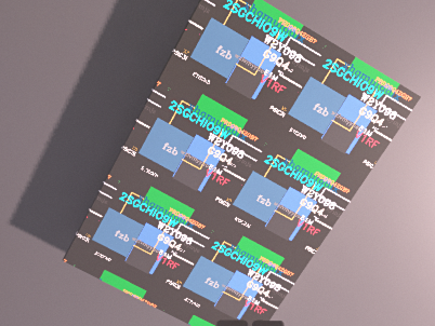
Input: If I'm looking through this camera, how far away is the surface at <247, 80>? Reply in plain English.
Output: Along the camera's viewing axis, the surface at <247, 80> is 279 millimeters out.
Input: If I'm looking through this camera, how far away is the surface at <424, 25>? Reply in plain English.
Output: Along the camera's viewing axis, the surface at <424, 25> is 298 millimeters out.
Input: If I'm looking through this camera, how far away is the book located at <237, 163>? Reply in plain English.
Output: Along the camera's viewing axis, the book located at <237, 163> is 292 millimeters out.
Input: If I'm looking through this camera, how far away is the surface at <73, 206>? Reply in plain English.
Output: Along the camera's viewing axis, the surface at <73, 206> is 340 millimeters out.
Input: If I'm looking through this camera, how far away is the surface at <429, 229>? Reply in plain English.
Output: Along the camera's viewing axis, the surface at <429, 229> is 332 millimeters out.
